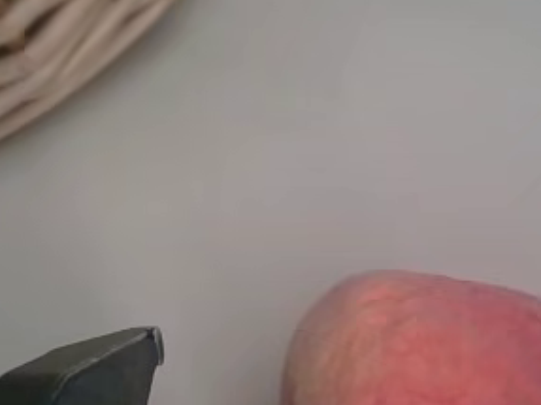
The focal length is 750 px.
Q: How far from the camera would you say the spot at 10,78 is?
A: approx. 15.6 centimeters
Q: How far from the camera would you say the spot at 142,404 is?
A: approx. 9.3 centimeters
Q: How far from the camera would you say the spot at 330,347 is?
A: approx. 10.5 centimeters
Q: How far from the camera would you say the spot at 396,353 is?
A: approx. 10.0 centimeters
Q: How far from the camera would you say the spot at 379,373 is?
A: approx. 9.8 centimeters
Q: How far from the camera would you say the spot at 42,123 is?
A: approx. 18.0 centimeters
